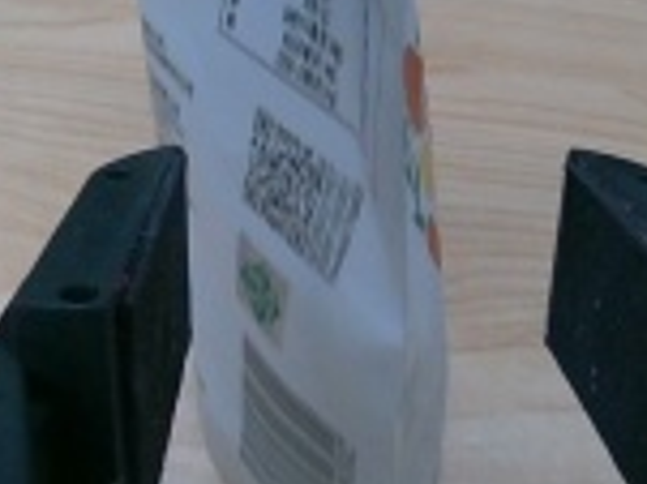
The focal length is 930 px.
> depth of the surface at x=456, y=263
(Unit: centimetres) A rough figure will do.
21 centimetres
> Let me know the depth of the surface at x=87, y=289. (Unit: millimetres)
74 millimetres
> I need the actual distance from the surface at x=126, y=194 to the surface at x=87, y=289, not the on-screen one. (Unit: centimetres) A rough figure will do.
2 centimetres
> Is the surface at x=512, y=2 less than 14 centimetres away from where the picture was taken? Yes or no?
no
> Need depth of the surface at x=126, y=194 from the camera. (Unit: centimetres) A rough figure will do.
9 centimetres
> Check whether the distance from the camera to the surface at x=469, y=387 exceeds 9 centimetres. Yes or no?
yes
